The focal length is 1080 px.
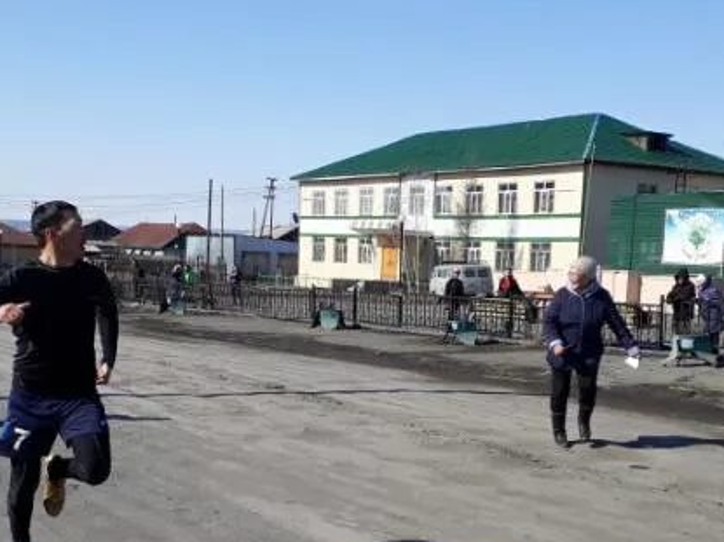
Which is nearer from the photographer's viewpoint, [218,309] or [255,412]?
[255,412]

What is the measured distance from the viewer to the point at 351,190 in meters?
67.6

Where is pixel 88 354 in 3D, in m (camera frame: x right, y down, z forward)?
(-1.38, 0.43, 5.50)

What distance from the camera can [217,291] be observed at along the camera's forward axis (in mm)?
36936

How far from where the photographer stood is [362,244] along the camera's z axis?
66.6m

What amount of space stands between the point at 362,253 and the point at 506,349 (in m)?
44.6

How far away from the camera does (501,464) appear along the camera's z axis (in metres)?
8.79

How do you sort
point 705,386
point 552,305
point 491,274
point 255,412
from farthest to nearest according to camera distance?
point 491,274 > point 705,386 > point 255,412 > point 552,305

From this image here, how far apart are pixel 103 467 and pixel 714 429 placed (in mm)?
8149

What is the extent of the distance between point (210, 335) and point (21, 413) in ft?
68.1

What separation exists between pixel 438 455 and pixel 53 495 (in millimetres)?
4386

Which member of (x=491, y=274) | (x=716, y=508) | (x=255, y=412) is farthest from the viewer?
(x=491, y=274)

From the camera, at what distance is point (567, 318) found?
9.70 metres

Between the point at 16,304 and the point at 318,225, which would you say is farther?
the point at 318,225

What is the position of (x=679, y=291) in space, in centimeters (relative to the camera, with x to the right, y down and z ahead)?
(641, 43, 2172)

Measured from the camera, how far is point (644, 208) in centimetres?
3908

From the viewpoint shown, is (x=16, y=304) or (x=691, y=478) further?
(x=691, y=478)

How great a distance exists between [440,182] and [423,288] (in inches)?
275

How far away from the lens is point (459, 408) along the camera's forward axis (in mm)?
12607

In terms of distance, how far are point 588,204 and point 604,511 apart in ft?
154

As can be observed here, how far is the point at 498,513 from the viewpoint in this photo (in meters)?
6.94

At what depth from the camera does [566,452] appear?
9.54m

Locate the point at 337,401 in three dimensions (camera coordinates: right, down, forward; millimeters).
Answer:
(-291, 1575, 12901)
